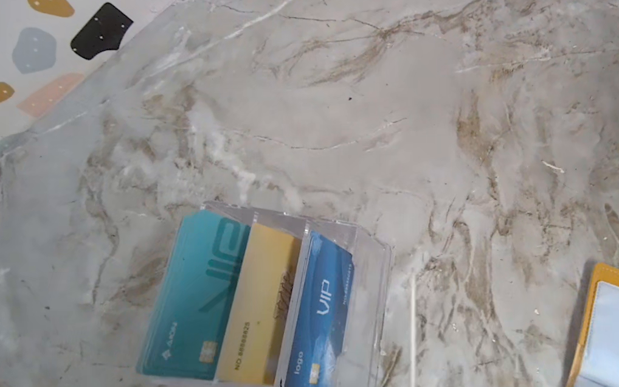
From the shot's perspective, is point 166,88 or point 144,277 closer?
point 144,277

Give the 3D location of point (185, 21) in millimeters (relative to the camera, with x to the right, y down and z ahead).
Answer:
(-112, -155, 448)

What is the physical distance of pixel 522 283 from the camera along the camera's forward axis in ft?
0.879

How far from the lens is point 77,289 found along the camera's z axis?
0.360 meters

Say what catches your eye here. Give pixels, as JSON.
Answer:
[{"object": "clear tiered box", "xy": [371, 324]}]

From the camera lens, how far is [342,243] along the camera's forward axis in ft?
1.030

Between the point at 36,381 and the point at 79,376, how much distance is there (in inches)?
1.18

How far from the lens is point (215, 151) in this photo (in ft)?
1.246

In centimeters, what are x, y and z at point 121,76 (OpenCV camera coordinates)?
(-16.3, -10.0, 43.7)

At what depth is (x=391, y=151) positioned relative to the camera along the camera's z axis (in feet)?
1.103

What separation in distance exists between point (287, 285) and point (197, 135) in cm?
17.5

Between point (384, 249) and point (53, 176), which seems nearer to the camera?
point (384, 249)

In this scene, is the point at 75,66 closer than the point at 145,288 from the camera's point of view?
No

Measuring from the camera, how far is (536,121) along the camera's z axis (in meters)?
0.312

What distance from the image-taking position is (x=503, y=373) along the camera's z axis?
0.821 feet

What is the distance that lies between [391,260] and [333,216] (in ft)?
0.188

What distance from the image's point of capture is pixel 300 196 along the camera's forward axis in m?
0.342

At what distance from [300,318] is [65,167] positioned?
0.267m
